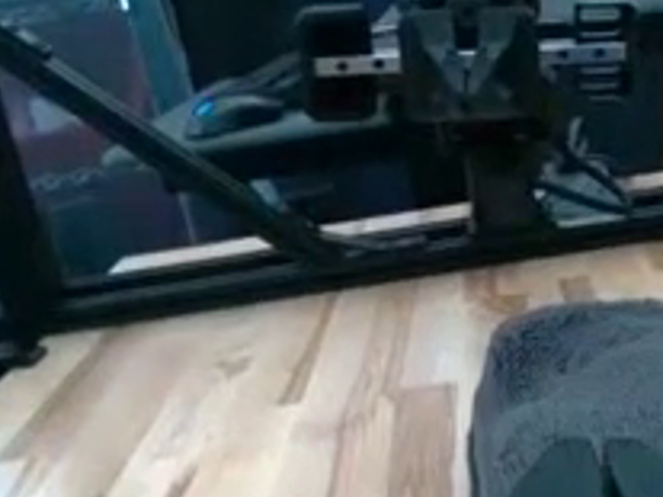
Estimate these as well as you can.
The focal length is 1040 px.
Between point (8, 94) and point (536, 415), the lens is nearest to point (536, 415).
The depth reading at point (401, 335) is 646 mm.
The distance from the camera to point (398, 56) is 588 mm.
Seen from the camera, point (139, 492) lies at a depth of 524 mm.
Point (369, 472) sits 486 mm from the camera.
